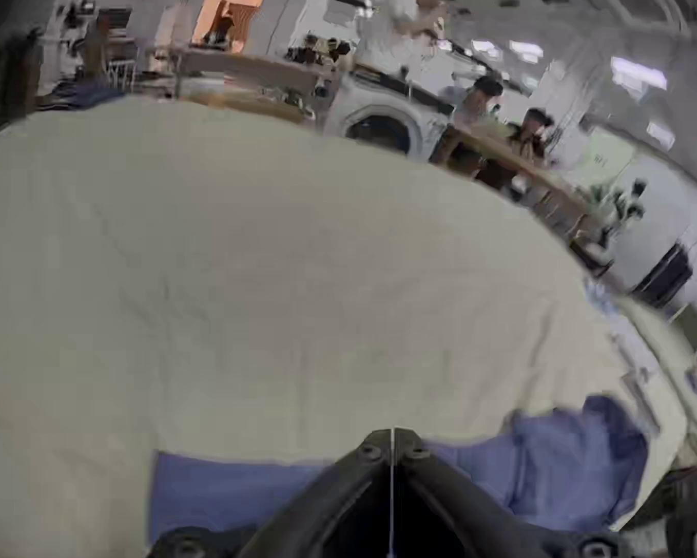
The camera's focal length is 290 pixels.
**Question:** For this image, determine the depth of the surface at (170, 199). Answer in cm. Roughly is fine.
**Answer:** The depth is 36 cm.

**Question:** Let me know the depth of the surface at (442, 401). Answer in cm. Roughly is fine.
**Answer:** Depth: 24 cm.

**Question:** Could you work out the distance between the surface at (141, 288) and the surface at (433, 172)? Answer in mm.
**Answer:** It comes to 956 mm.

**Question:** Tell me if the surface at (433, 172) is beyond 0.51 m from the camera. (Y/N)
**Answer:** Y

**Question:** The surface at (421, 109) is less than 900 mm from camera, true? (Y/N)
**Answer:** N

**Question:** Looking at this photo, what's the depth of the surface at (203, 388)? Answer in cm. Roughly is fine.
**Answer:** Close to 19 cm.

